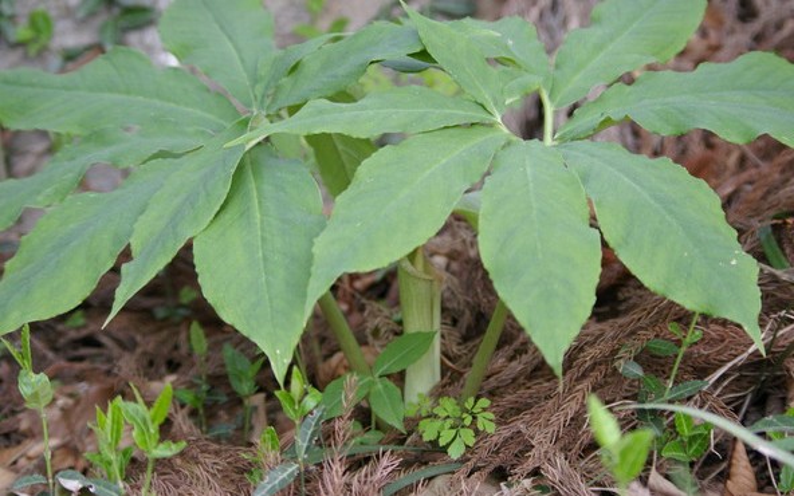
Q: How far away does the large green leaf at pixel (377, 115) sit from the point where this was shot (centimeters)?
A: 56 cm
Q: How far away does the young seedling at pixel (380, 382) sit from the point where this was shot (centimeters)?
A: 64 cm
Q: How far away does the small green sprout at pixel (455, 422) sit from the point where this was shot (centimeters)?
A: 64 cm
Q: How far away does the green stem at pixel (421, 321) sit from the point where this was shot (centimeters)?
A: 67 cm
Q: How far away does pixel (148, 418) sit from the point where this was shot (centimeters)?
A: 53 cm
Q: How far away does pixel (256, 113) sit from the point where this was shot (centimeters)?
A: 63 cm
Q: How far away does pixel (164, 224) sit from the point where this was shot (centimeters)?
A: 57 cm
Q: Depth estimate for pixel (652, 40), please. Report lengths in centimeters.
A: 63 cm
